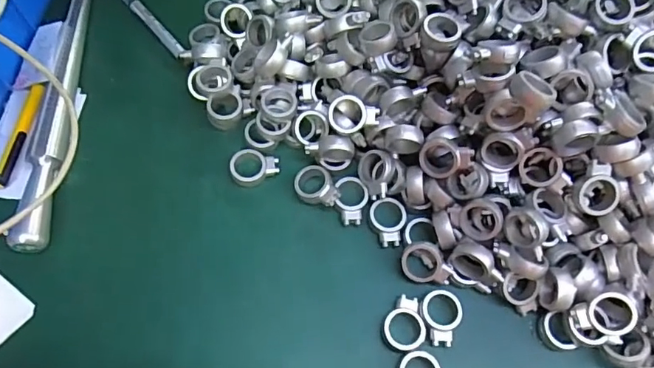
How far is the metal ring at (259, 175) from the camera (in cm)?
34.2
